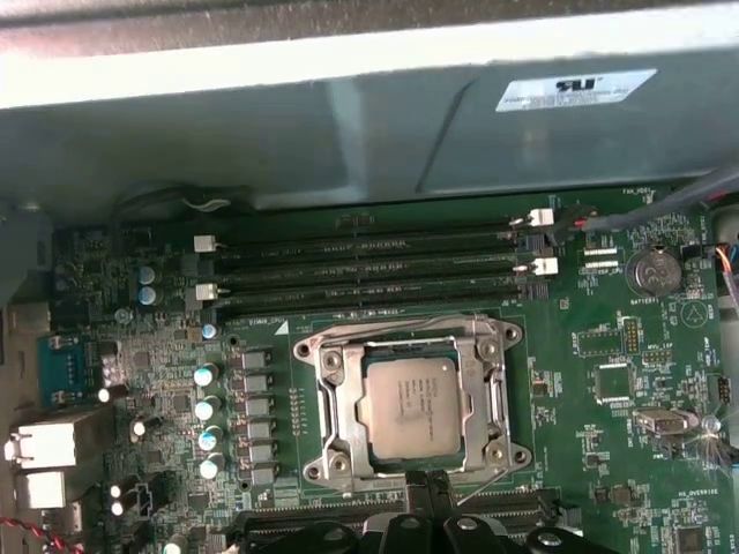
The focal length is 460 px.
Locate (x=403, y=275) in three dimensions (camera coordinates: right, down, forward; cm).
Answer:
(1.5, -0.4, 20.2)

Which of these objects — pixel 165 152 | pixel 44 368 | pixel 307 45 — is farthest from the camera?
pixel 44 368

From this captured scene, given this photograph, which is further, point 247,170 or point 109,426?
point 109,426

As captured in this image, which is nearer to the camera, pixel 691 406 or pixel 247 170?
pixel 247 170

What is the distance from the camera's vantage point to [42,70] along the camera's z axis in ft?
0.198

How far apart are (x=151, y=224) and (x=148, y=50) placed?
0.533 ft

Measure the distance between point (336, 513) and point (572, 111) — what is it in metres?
0.180

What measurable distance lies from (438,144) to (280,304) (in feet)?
0.342

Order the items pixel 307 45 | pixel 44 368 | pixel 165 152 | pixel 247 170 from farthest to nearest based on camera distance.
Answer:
pixel 44 368
pixel 247 170
pixel 165 152
pixel 307 45

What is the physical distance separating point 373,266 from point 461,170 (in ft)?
0.193

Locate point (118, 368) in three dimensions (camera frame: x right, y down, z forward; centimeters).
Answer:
(-11.4, 3.9, 20.6)

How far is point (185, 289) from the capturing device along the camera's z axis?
205mm

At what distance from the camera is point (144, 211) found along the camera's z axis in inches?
7.51

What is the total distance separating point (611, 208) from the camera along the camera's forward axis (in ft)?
0.666

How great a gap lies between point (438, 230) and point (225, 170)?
93 millimetres

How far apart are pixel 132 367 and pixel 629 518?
0.771 feet

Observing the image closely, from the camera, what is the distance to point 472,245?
202mm

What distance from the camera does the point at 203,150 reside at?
0.135m

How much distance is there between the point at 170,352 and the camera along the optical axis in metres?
0.206

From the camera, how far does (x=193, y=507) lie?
206 millimetres

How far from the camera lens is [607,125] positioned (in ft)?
0.412

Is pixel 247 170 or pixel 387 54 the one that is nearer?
pixel 387 54

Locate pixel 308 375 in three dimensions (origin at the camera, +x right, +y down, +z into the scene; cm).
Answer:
(-2.7, 4.1, 20.5)
